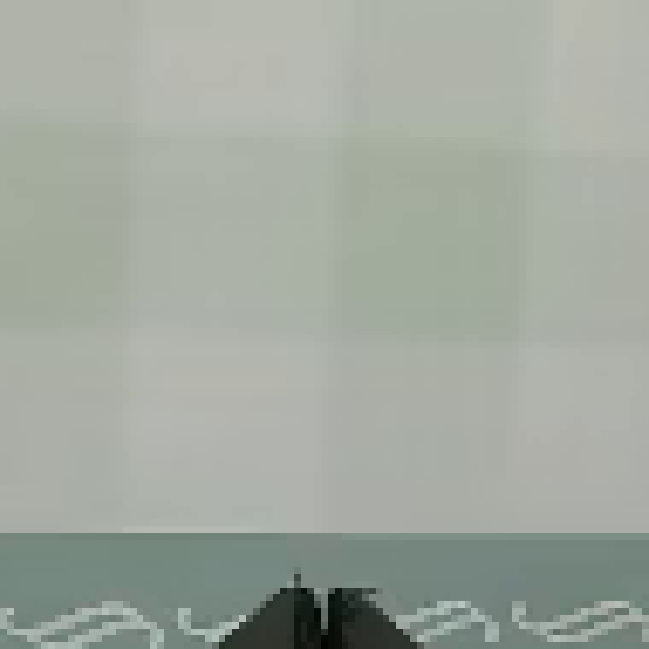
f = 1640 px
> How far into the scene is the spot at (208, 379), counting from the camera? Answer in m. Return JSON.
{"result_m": 0.315}
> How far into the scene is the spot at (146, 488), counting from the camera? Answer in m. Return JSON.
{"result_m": 0.315}
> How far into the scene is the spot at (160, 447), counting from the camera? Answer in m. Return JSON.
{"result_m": 0.315}
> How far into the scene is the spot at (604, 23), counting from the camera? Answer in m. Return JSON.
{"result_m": 0.324}
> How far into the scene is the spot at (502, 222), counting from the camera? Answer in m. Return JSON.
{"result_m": 0.324}
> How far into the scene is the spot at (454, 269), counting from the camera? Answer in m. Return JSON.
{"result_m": 0.323}
